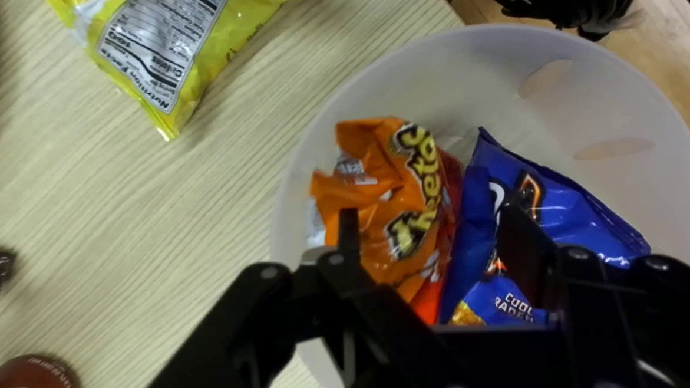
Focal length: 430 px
Prompt: Which lies at a shorter distance from the camera: point (365,321) or point (341,19)? Reply in plain English.
Response: Should be point (365,321).

Prompt: What's the depth to point (114,194)? Reply in plain English.
Response: Close to 28 cm.

Prompt: whether point (352,198) is farther from the viewer than point (29,75)
(Y/N)
Response: N

Prompt: Which of point (571,186) and point (108,105) is at the front, depth-wise? Reply in plain English.
Response: That's point (571,186).

Prompt: I'd like to know the distance between point (114,194) and point (352,198). Reply in plain English.
Response: ~18 cm

Prompt: Point (29,75) is how far from point (365,321)? Reply in plain English.
Response: Best guess: 28 cm.

